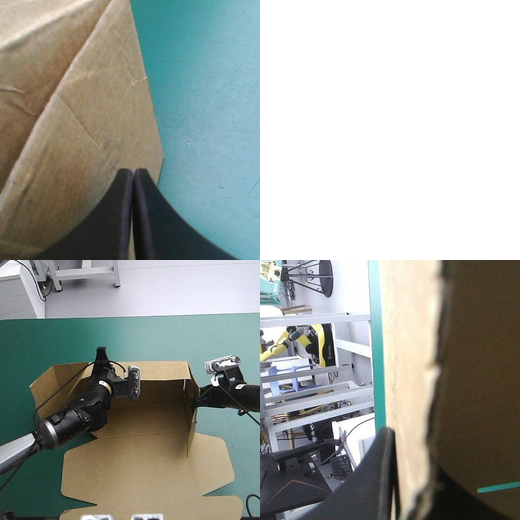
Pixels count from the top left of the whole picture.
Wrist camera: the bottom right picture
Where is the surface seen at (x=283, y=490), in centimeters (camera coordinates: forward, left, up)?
(139.6, 53.6, -50.0)

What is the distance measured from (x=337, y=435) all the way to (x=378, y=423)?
1.288 m

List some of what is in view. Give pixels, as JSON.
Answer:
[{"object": "box", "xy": [407, 341]}]

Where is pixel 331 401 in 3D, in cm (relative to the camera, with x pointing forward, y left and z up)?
(221.0, 48.0, -9.0)

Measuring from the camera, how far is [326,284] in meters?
3.302

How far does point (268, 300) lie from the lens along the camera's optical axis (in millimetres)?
3345

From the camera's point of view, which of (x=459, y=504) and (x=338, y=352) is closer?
(x=459, y=504)

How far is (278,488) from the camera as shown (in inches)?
55.39

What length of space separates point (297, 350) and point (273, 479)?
277.5 centimetres

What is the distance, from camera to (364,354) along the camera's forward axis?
8.778 ft

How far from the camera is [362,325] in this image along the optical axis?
271.5cm

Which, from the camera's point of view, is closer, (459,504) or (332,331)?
(459,504)

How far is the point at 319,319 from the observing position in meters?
2.030

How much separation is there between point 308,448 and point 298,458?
72 mm

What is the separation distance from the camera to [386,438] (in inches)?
4.10

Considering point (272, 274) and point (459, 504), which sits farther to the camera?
point (272, 274)

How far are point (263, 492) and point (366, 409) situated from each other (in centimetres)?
122.9

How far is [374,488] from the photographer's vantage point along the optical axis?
7.3 cm
